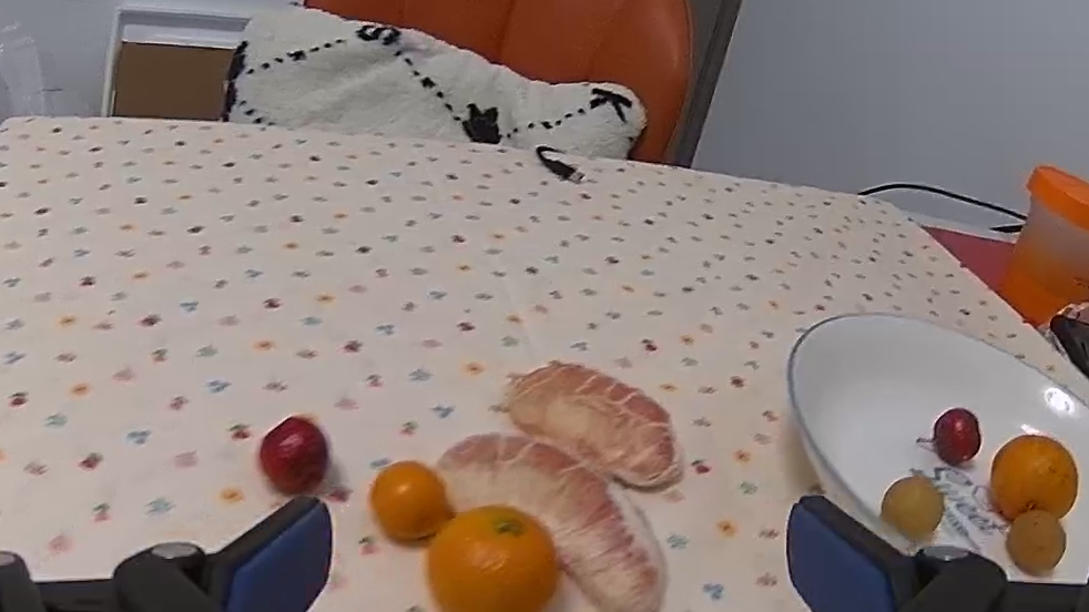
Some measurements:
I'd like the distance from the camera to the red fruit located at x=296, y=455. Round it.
About 26 centimetres
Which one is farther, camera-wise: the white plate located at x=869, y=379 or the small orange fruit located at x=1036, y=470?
The white plate
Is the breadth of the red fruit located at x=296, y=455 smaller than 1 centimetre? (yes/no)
No
